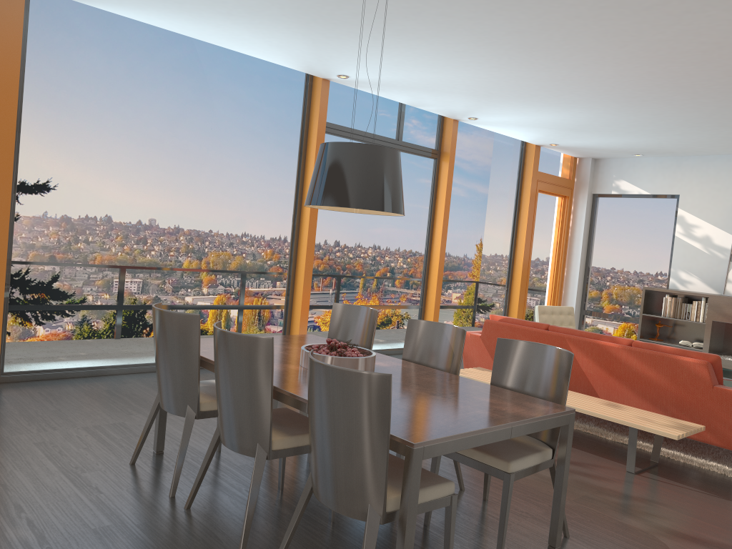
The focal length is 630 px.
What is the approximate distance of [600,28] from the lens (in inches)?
183

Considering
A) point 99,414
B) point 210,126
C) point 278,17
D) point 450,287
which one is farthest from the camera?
point 450,287

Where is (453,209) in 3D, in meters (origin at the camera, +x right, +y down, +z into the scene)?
(1.22, -0.82, 8.84)

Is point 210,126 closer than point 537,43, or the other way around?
point 537,43

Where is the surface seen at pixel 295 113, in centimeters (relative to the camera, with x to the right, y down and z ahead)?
(-77, -170, 691)

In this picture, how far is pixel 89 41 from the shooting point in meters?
5.42

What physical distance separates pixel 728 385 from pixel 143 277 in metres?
6.00

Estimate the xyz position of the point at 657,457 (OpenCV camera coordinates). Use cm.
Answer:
(216, 139, 470)

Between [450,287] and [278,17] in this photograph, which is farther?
[450,287]

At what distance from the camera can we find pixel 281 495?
349 centimetres

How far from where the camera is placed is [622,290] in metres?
10.1

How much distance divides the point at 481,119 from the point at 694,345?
4.28 meters

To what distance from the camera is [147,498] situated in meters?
3.30

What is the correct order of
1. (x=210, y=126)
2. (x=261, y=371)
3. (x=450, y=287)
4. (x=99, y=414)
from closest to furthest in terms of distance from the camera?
1. (x=261, y=371)
2. (x=99, y=414)
3. (x=210, y=126)
4. (x=450, y=287)

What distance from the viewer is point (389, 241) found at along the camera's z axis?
318 inches

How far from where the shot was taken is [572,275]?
10.6 m

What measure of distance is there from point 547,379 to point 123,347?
13.3ft

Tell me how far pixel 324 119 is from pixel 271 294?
6.54 feet

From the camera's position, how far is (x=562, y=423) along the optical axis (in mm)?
3064

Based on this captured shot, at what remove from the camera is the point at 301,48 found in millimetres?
5831

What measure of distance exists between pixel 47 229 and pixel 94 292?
2.20ft

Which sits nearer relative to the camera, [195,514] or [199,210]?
[195,514]

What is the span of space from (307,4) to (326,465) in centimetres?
355
